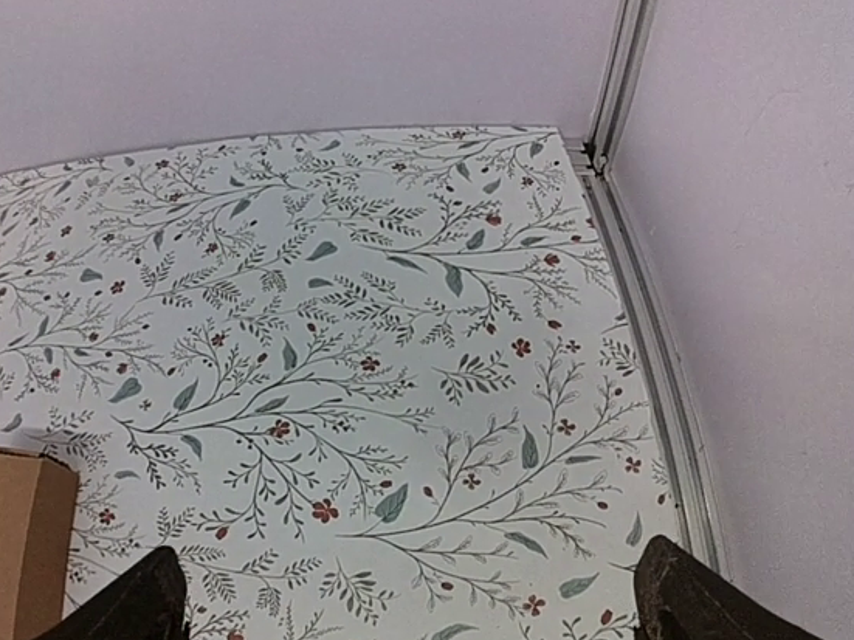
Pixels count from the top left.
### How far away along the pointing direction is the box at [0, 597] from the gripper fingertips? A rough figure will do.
It's 9 centimeters.

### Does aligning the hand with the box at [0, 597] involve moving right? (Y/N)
N

